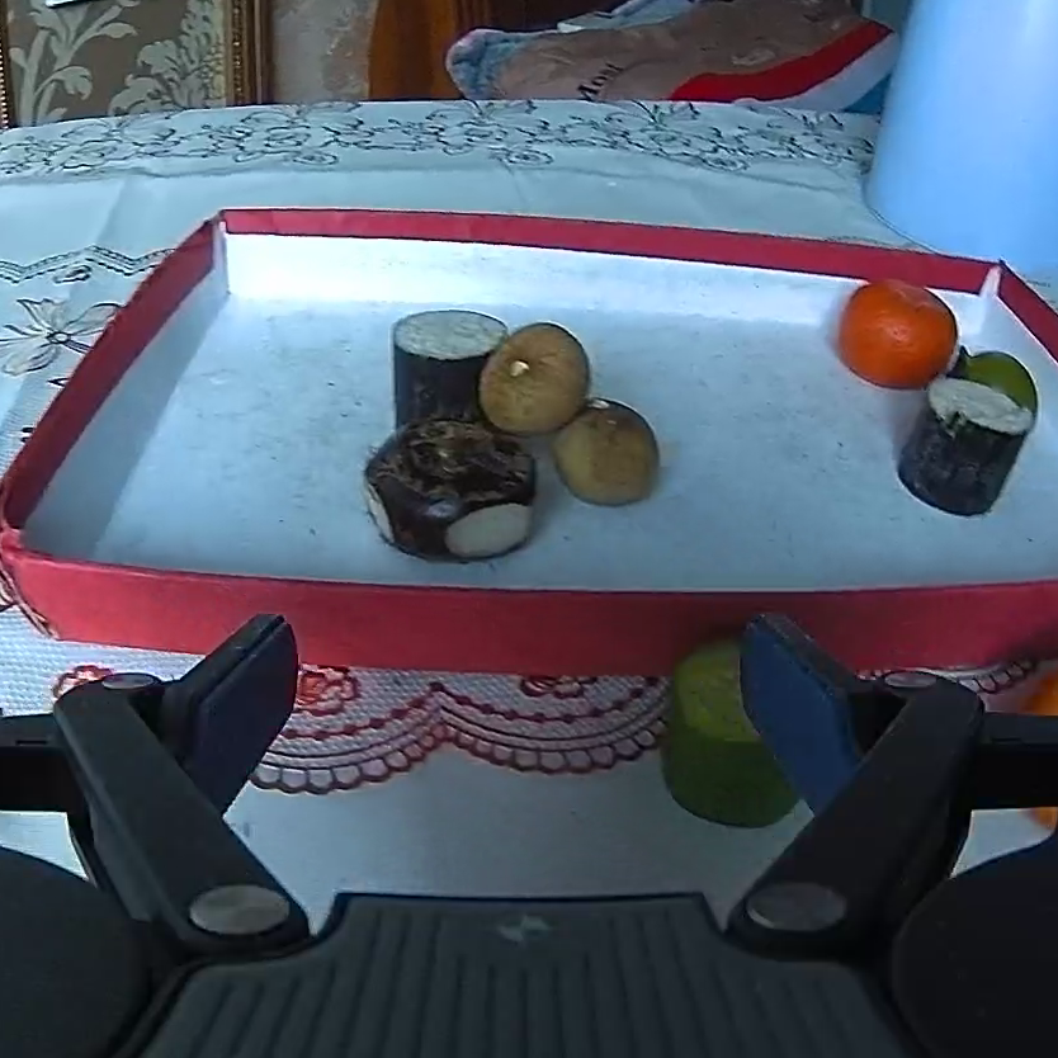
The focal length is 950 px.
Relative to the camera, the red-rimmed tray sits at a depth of 0.252 m.
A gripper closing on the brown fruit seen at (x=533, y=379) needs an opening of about 0.029 m.
